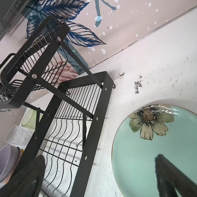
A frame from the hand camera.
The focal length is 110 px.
Query: Looking at this photo, what's the depth of the green plate at [182, 149], in mm?
Result: 212 millimetres
Query: Which is the more faraway one, the dish rack at [92, 129] or the spot at pixel [30, 179]?
Result: the dish rack at [92, 129]
Query: If I'm looking through this camera, how far away is the spot at pixel [87, 56], in mm?
Result: 577 millimetres
Query: Work out how far the spot at pixel [87, 56] is from the green plate at [182, 149]. Measure in mm.
Result: 522 millimetres
Query: How far into the scene is the spot at pixel [147, 129], counting from the camera, in mm?
Result: 257 millimetres
Query: From the camera, how far is the spot at pixel [37, 75], in mm?
Result: 197 millimetres
Query: Is the spot at pixel [129, 41] located more distant from the camera compared to the spot at pixel [177, 68]? Return a boolean.
Result: true
Query: From the dish rack at [92, 129], how far is the spot at pixel [147, 129], in mm?
Result: 136 millimetres
